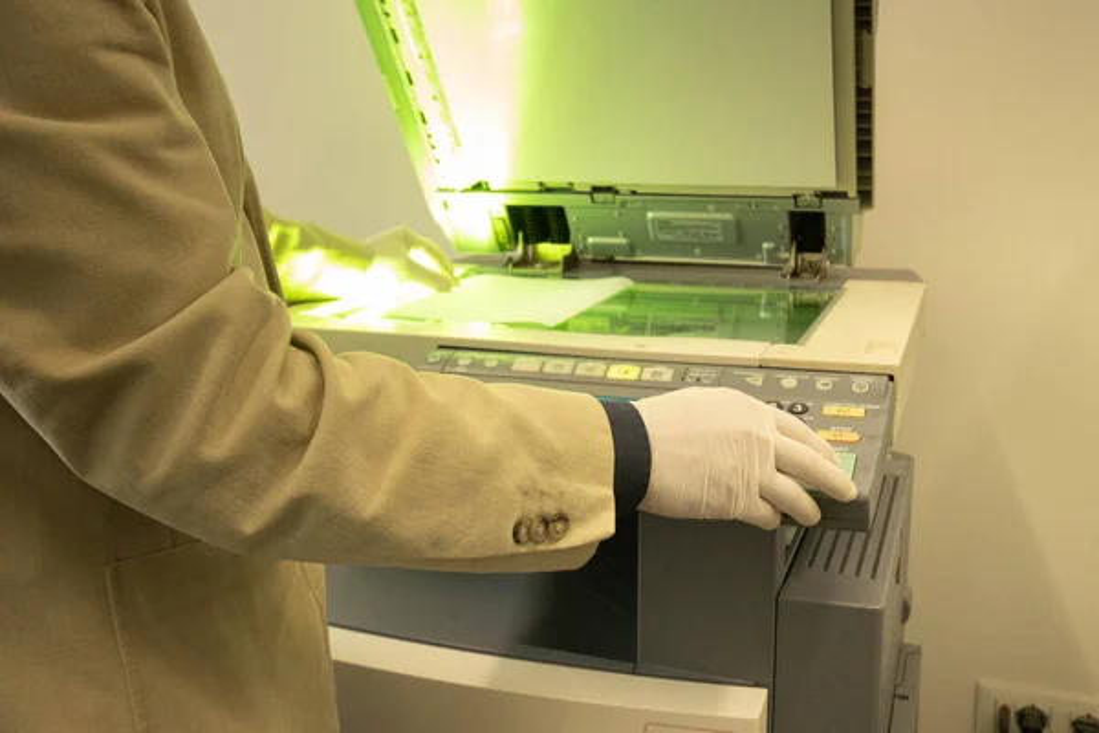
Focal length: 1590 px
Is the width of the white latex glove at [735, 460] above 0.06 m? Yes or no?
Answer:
yes
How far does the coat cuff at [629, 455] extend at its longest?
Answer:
The span of the coat cuff at [629, 455] along its longest direction is 0.075 m.
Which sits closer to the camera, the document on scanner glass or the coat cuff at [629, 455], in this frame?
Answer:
Of the document on scanner glass and the coat cuff at [629, 455], the camera is closer to the coat cuff.
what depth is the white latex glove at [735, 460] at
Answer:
Looking through the camera, the white latex glove at [735, 460] is about 1.111 m away.
